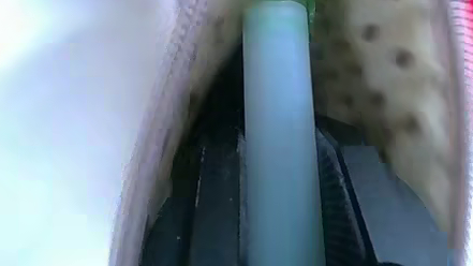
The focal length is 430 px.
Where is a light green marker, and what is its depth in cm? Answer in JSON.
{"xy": [280, 160], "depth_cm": 6.7}
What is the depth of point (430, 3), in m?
0.067
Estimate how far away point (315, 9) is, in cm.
8.8
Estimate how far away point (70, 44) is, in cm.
17.7
